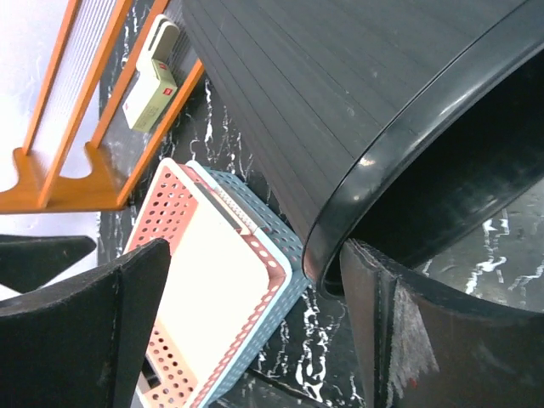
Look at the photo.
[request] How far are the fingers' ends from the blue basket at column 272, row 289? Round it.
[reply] 18cm
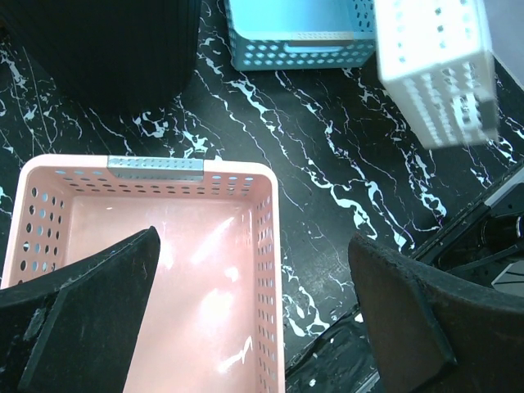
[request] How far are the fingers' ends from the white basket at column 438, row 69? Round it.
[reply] 23cm
